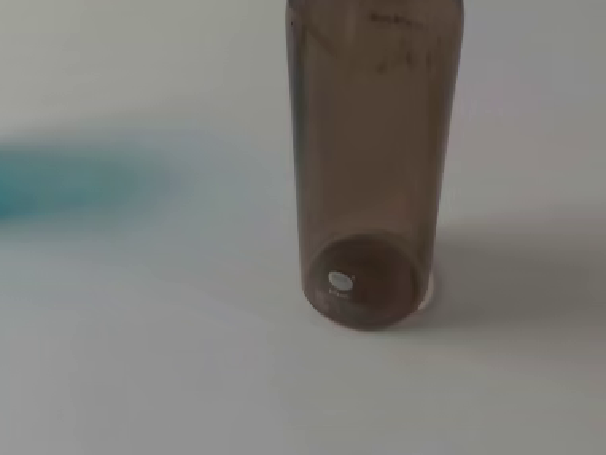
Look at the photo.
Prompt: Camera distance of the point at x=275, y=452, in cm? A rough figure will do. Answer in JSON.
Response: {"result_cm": 41}

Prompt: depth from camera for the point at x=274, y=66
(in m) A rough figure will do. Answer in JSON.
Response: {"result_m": 0.58}

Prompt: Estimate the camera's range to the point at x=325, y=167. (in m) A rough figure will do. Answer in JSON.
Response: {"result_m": 0.38}

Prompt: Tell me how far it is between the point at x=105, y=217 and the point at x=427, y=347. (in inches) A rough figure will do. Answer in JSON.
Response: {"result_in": 7}

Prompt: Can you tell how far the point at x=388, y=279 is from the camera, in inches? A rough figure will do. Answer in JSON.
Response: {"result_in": 17}

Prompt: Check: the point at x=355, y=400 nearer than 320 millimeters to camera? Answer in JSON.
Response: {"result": false}

